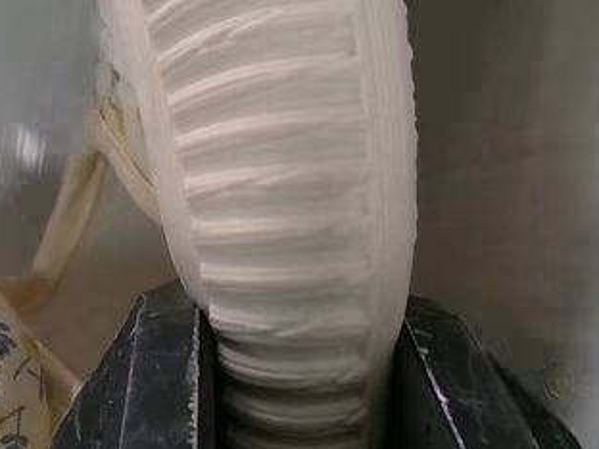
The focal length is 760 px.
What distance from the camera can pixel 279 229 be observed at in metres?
0.068

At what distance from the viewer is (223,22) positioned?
6.9cm

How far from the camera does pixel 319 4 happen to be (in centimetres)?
6.9

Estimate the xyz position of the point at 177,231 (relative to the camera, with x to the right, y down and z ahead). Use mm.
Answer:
(-12, 1, 74)

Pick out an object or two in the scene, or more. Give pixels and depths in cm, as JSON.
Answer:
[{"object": "shoe", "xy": [265, 125], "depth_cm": 6.8}]

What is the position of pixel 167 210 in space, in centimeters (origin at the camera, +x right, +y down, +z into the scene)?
(-1.3, -0.1, 7.4)

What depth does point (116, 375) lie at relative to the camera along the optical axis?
0.071 m

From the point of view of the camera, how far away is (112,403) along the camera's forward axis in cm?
6.7

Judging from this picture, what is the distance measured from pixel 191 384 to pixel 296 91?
28 mm

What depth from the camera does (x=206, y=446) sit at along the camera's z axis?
63 mm

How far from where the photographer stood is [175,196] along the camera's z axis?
7.3 centimetres

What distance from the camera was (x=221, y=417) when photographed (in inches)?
3.00

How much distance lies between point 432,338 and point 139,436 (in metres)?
0.031

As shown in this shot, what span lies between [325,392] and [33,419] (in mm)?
50
